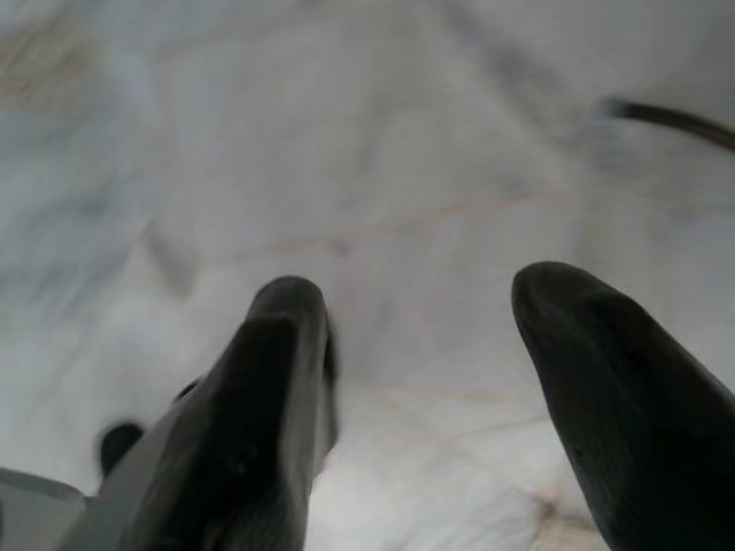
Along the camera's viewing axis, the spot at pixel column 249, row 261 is 65.3 centimetres out.
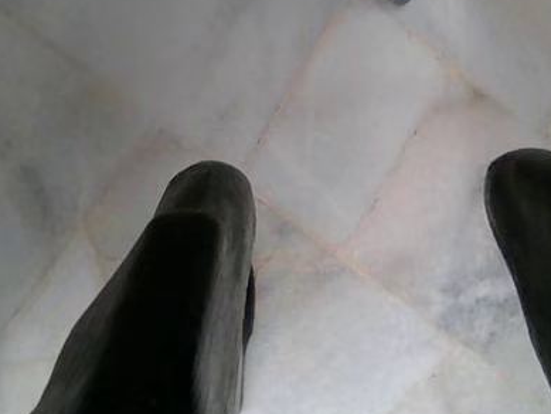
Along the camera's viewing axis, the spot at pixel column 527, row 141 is 65.7 centimetres out.
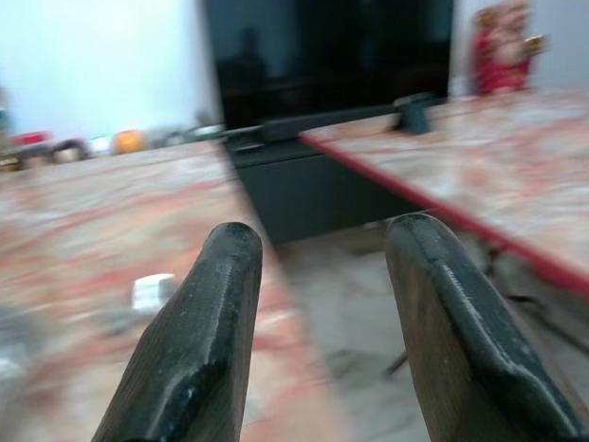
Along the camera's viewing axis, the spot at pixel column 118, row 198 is 65.4 centimetres out.
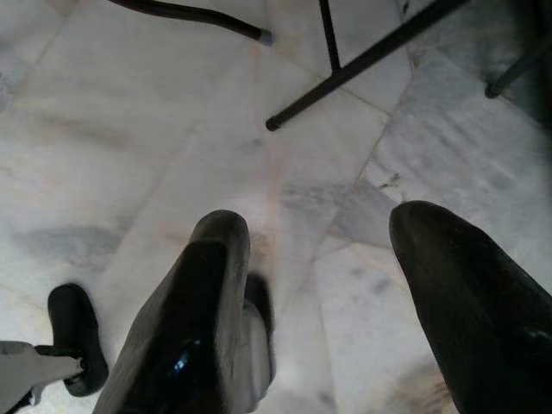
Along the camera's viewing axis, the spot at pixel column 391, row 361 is 64.1 centimetres out.
